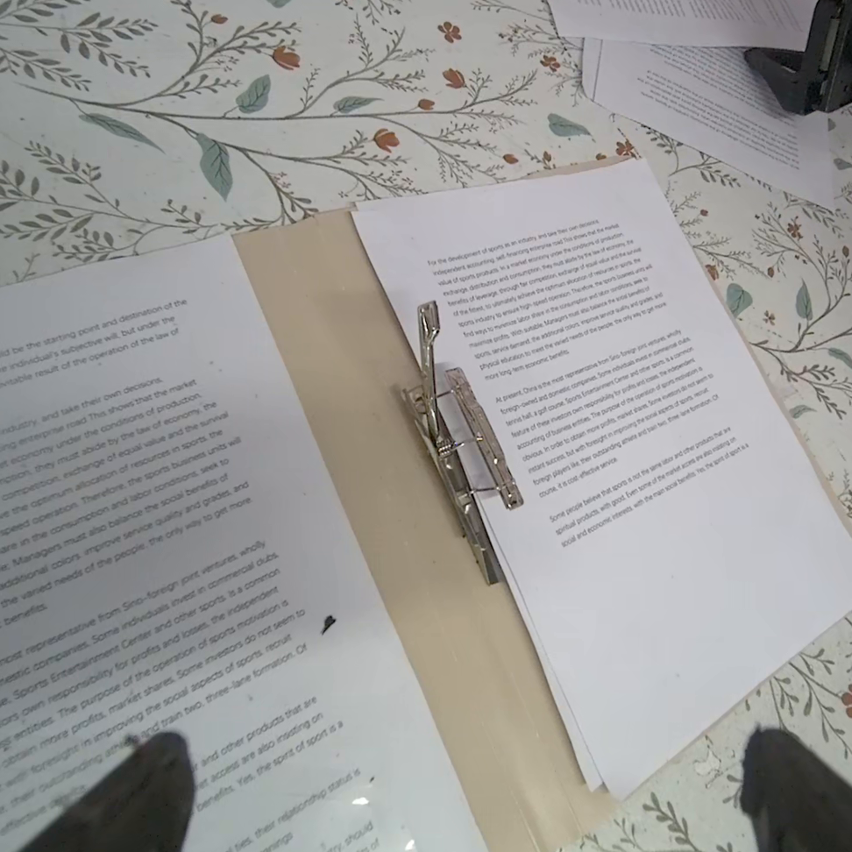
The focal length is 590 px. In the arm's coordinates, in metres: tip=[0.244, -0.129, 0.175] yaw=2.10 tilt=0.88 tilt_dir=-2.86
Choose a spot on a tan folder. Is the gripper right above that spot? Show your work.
Tan folder: pixel (367, 456)
Going straight down, the gripper lands at: (358, 718)
Error right in the picture ≈ -0.002 m
Error up in the picture ≈ 0.107 m
Picture right, in the arm's axes = (cos(yaw), sin(yaw)) = (cos(2.10), sin(2.10)) = (-0.505, 0.863)
Picture up, in the arm's axes = (-sin(yaw), cos(yaw)) = (-0.863, -0.505)
Move = error right * picture right + error up * picture up = -0.002 * (-0.505, 0.863) + 0.107 * (-0.863, -0.505) = (-0.091, -0.056) m
Goal = tip + move = (0.244, -0.129) + (-0.091, -0.056) = (0.153, -0.185) m
Distance to move = sqrt((-0.091)^2 + (-0.056)^2) = 0.107 m
Lined up (within 0.02 m)? 0.107 >= 0.02, so no
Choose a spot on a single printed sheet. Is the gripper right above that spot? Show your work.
Single printed sheet: pixel (31, 499)
Going straight down, the gripper lands at: (358, 718)
Error right in the picture ≈ -0.135 m
Error up in the picture ≈ 0.079 m
Picture right, in the arm's axes = (cos(yaw), sin(yaw)) = (cos(2.10), sin(2.10)) = (-0.505, 0.863)
Picture up, in the arm's axes = (-sin(yaw), cos(yaw)) = (-0.863, -0.505)
Move = error right * picture right + error up * picture up = -0.135 * (-0.505, 0.863) + 0.079 * (-0.863, -0.505) = (0.000, -0.156) m
Goal = tip + move = (0.244, -0.129) + (0.000, -0.156) = (0.244, -0.285) m
Distance to move = sqrt(0.000^2 + (-0.156)^2) = 0.156 m
Lined up (within 0.02 m)? 0.156 >= 0.02, so no
